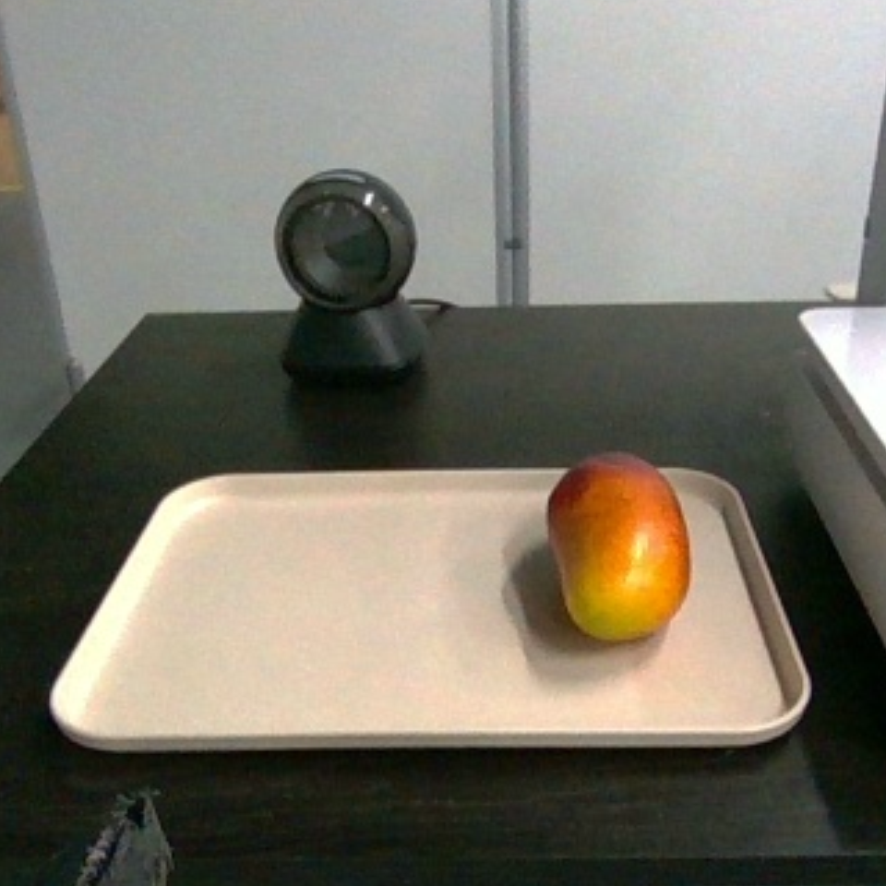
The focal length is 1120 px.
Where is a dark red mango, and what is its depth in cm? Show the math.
Pixel: (616, 544)
Opposite edges: (555, 562), (688, 532)
Size in the image = √((688 − 555)² + (562 − 532)²) = 136 px
Real size ≈ 5.7 cm
Distance = focal length × real size ÷ size in the image = 1120 × 5.7 ÷ 136 = 46.9 cm
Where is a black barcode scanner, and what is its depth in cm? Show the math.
Pixel: (347, 281)
Opposite edges: (341, 169), (356, 379)
Size in the image = √((356 − 341)² + (379 − 169)²) = 211 px
Real size ≈ 13.3 cm
Distance = focal length × real size ÷ size in the image = 1120 × 13.3 ÷ 211 = 70.6 cm
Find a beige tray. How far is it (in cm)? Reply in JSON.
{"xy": [317, 624], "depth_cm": 49.9}
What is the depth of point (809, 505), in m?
0.584
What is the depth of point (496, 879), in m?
0.382
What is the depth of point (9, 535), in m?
0.584
